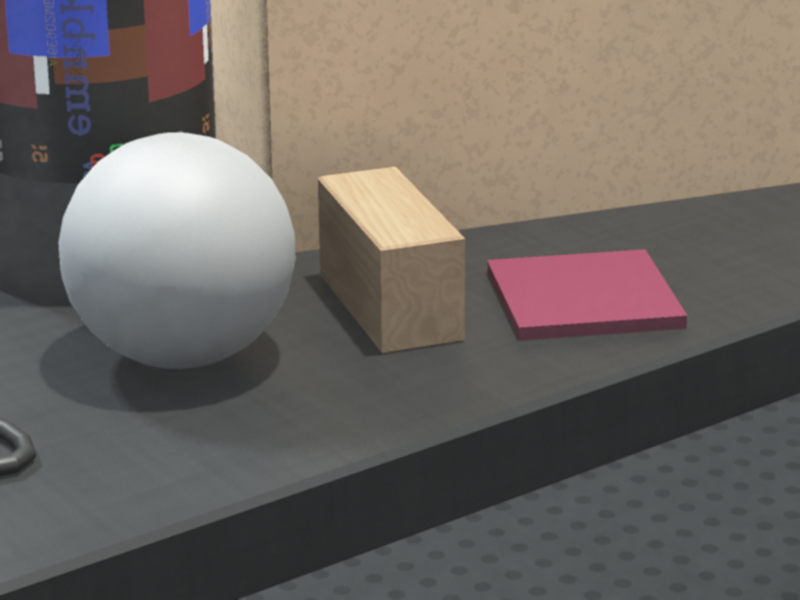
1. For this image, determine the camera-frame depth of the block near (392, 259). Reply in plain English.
The range from the camera to the block near (392, 259) is 67.5 cm.
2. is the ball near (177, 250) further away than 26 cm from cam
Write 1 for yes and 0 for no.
1
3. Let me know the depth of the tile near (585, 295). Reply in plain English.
The camera depth at the tile near (585, 295) is 71.3 cm.
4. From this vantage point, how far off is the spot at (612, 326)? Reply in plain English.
From where the picture was taken, the spot at (612, 326) is about 69.7 cm away.
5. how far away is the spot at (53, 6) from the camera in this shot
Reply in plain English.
The spot at (53, 6) sits 68.0 cm from the camera.
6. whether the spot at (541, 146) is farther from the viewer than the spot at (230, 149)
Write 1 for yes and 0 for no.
1
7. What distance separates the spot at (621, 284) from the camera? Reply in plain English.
The distance from the camera to the spot at (621, 284) is 72.0 cm.
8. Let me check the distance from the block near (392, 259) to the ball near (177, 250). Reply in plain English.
The estimated distance from the ball near (177, 250) to the block near (392, 259) is 6.8 cm.
